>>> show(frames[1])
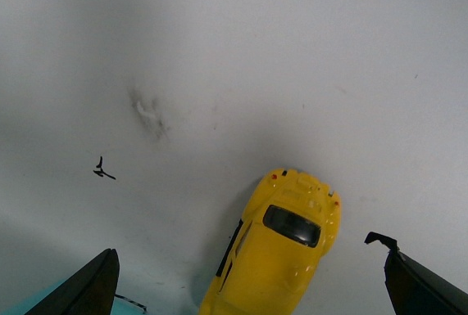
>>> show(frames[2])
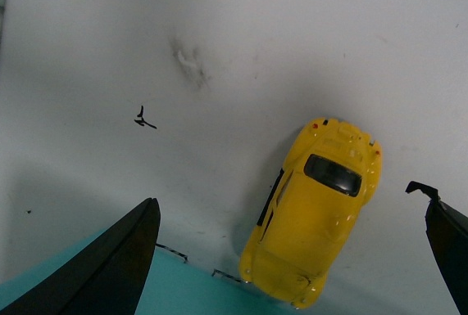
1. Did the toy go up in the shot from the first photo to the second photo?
yes
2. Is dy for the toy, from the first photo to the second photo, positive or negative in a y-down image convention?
negative
